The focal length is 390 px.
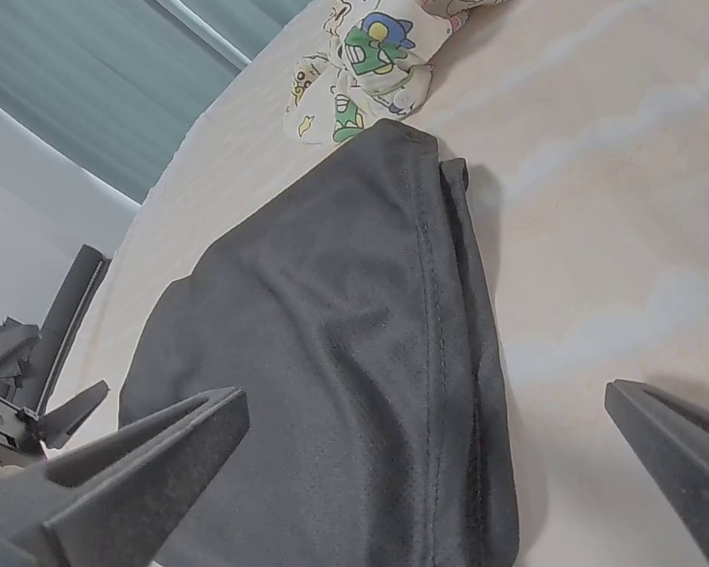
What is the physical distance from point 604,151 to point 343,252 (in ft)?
0.412

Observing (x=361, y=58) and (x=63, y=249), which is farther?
(x=63, y=249)

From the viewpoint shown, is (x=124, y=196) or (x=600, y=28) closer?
(x=600, y=28)

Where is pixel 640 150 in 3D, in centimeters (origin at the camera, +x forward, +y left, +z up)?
(11.6, -10.6, 4.6)

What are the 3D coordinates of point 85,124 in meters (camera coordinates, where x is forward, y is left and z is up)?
(2.081, 1.700, 0.880)

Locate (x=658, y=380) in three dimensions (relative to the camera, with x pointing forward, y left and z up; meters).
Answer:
(0.090, -0.082, -0.031)

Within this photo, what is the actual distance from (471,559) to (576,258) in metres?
0.100

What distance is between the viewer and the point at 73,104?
1945 millimetres

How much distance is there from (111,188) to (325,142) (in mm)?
2832

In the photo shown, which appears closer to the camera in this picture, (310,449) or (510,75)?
(310,449)

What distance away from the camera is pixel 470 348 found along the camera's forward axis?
137 mm

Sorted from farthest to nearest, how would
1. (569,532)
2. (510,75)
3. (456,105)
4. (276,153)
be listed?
1. (276,153)
2. (456,105)
3. (510,75)
4. (569,532)

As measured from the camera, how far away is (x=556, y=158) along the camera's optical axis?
145 mm

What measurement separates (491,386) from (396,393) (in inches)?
1.30

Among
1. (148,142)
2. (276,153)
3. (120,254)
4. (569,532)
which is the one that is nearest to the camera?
(569,532)

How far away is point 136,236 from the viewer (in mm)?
1079

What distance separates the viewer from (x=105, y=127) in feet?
6.876

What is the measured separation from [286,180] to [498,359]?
28.9 centimetres

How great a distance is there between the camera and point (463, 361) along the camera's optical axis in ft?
0.432

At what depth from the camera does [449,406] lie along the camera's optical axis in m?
0.125

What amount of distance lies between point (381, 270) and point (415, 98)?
144 mm

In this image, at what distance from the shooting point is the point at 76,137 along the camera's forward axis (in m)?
2.176

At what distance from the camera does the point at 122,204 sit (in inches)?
101.94
